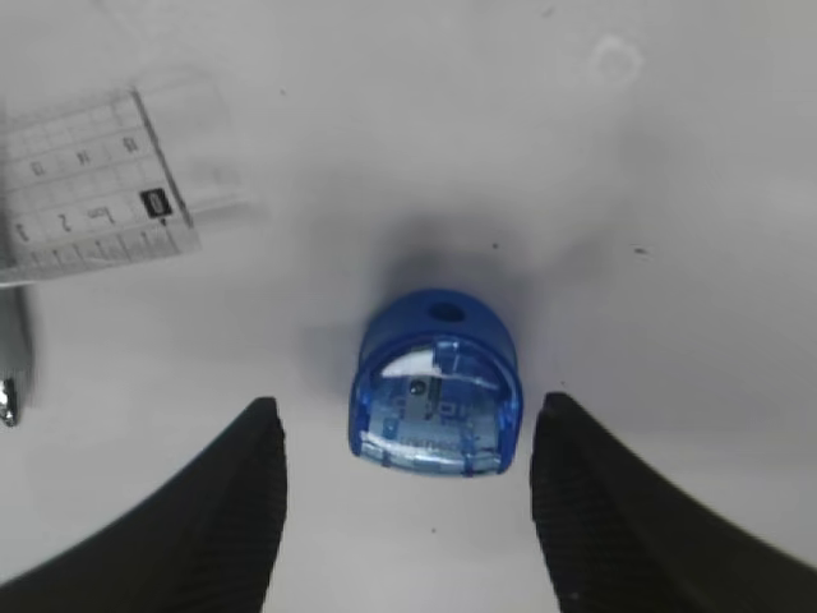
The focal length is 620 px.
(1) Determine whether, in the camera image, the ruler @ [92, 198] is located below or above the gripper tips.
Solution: Above.
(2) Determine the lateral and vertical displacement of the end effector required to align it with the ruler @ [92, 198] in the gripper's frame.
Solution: Left 56 mm; up 40 mm.
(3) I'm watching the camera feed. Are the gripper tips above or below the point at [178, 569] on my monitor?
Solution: Above.
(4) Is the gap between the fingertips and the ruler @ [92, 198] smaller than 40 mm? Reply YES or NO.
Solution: NO.
